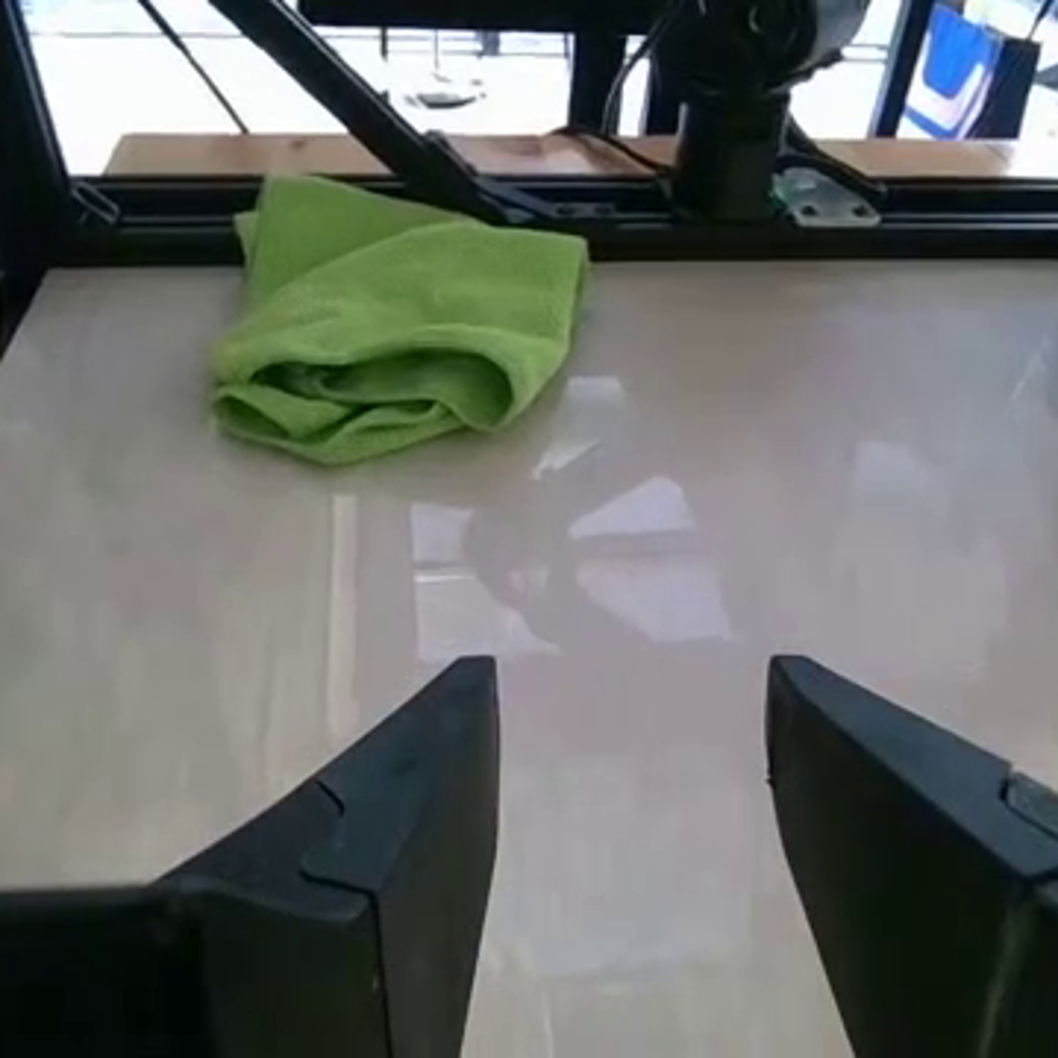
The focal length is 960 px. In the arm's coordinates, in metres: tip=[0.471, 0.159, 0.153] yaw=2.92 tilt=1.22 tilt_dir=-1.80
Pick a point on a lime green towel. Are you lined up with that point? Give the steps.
Lime green towel: pixel (407, 348)
Where the gripper would land if it went straight down: below the picture
Gap right in the picture ≈ -0.067 m
Gap up in the picture ≈ 0.264 m
Picture right, in the arm's axes = (cos(yaw), sin(yaw)) = (cos(2.92), sin(2.92)) = (-0.976, 0.220)
Picture up, in the arm's axes = (-sin(yaw), cos(yaw)) = (-0.220, -0.976)
Move = gap right × picture right + gap up × picture up = -0.067 × (-0.976, 0.220) + 0.264 × (-0.220, -0.976) = (0.007, -0.272) m
Target = tip + move = (0.471, 0.159) + (0.007, -0.272) = (0.478, -0.113) m
Length of the move = √(0.007² + (-0.272)²) = 0.272 m
Lined up (within 0.02 m)? 0.272 ≥ 0.02, so no
